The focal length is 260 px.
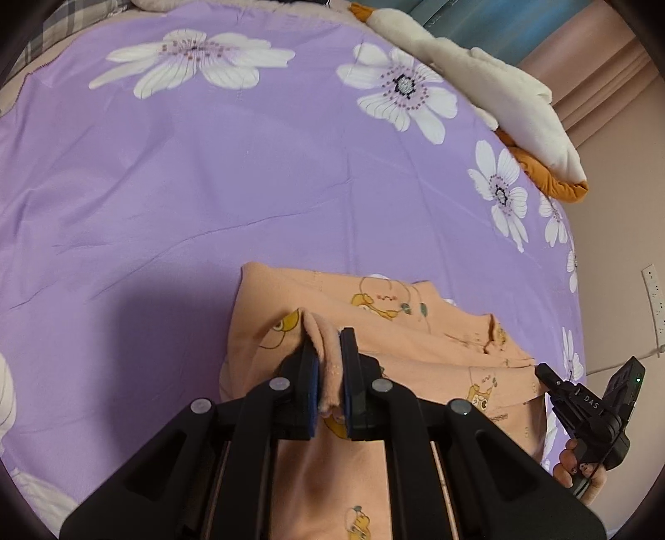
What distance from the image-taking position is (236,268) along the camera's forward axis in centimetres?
13.2

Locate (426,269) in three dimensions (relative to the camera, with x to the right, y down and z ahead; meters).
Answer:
(0.081, -0.002, 0.213)

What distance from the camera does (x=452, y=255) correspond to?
0.799ft

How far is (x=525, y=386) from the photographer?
20.3 cm

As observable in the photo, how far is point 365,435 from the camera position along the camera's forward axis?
0.07m

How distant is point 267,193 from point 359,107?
219 mm

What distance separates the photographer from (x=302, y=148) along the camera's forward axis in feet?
0.66

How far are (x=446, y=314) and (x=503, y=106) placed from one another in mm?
566

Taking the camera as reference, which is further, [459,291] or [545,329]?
[545,329]

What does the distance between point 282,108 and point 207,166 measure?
4.62 inches

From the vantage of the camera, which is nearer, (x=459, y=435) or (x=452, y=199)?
(x=459, y=435)

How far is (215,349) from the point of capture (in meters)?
0.11

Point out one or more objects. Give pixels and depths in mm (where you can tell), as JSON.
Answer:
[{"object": "power strip", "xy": [653, 291]}, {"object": "purple flowered bedspread", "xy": [249, 187], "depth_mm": 157}, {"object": "small peach garment", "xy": [416, 332], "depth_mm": 171}]

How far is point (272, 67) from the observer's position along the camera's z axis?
23.5 centimetres

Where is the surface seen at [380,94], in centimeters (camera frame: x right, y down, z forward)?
(7.2, -27.2, 31.9)

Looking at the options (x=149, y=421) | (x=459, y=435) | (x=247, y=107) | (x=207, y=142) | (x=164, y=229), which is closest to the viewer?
(x=459, y=435)

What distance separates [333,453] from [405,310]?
0.11m

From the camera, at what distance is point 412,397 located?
71mm
